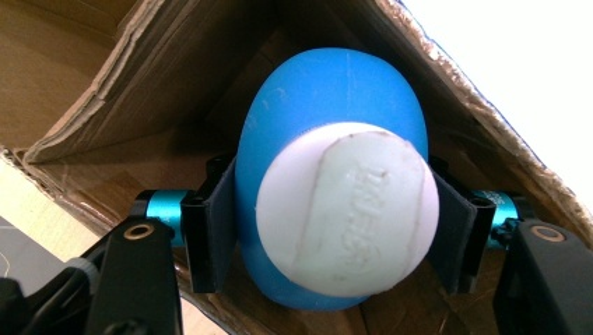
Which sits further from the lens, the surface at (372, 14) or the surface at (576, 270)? The surface at (372, 14)
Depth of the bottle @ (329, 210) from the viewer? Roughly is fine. ~6 centimetres
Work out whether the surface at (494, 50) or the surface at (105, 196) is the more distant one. The surface at (494, 50)
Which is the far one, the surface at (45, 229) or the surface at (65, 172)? The surface at (45, 229)
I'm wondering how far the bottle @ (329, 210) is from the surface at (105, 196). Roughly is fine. ~7 centimetres
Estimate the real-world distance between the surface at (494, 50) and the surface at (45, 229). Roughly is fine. ~42 centimetres
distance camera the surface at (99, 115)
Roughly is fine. ~9 centimetres
